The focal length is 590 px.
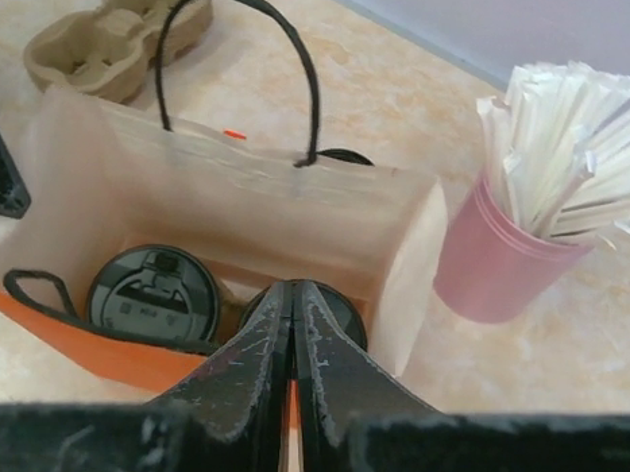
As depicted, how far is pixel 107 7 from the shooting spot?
2.023 feet

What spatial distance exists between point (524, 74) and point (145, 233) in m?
0.30

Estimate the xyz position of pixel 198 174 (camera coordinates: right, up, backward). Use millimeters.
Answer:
(-75, 40, -373)

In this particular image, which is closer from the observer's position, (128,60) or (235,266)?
(235,266)

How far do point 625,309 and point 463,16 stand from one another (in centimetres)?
38.8

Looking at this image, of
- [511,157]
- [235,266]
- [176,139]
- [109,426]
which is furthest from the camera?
[235,266]

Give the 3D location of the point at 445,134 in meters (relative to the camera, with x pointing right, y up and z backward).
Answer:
(0.152, 0.119, -0.676)

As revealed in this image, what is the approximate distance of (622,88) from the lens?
421 mm

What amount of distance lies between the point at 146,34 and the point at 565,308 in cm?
51.3

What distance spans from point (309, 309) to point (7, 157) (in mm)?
210

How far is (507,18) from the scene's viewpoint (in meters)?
0.68

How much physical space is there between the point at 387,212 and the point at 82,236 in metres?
0.20

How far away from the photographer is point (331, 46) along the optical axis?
72.4cm

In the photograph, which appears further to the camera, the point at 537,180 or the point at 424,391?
the point at 424,391

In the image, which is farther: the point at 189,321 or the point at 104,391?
the point at 104,391

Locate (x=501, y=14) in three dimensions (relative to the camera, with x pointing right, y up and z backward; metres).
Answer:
(0.220, 0.263, -0.679)

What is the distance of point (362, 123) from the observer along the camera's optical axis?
669mm

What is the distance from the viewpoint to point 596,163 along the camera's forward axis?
0.45 m

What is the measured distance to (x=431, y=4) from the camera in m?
0.72

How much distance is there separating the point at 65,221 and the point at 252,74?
1.280 feet

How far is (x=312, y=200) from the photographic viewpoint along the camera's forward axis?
37.5 cm

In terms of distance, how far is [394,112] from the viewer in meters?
0.68

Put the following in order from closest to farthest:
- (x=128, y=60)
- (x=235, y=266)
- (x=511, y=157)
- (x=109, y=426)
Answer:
(x=109, y=426) → (x=511, y=157) → (x=235, y=266) → (x=128, y=60)
